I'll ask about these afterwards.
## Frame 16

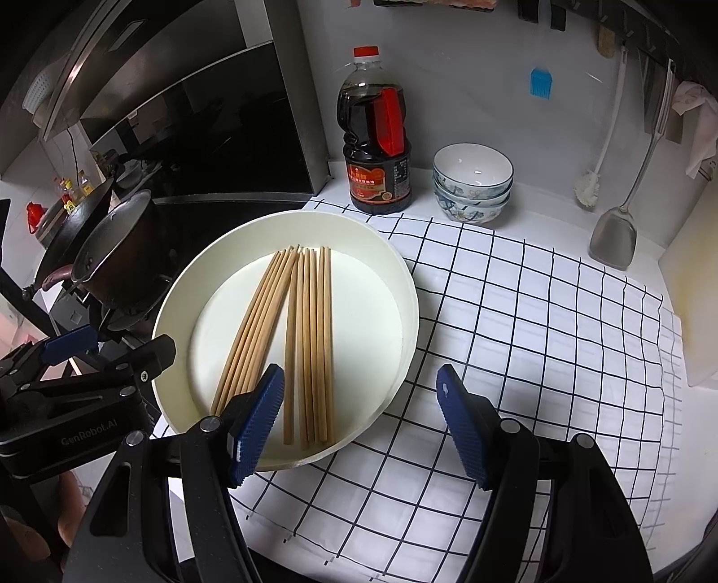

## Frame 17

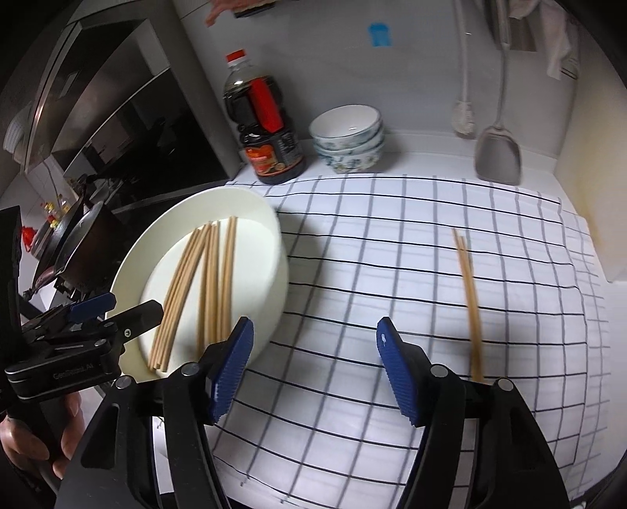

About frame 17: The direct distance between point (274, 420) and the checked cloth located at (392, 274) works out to 20.9 cm.
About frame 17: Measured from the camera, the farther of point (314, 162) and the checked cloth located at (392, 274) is point (314, 162).
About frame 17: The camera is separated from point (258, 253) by 30.9 cm.
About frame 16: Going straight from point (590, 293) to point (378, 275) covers 30.9 cm.
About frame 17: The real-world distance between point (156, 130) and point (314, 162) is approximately 36.0 cm.
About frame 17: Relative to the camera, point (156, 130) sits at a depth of 37.8 cm.
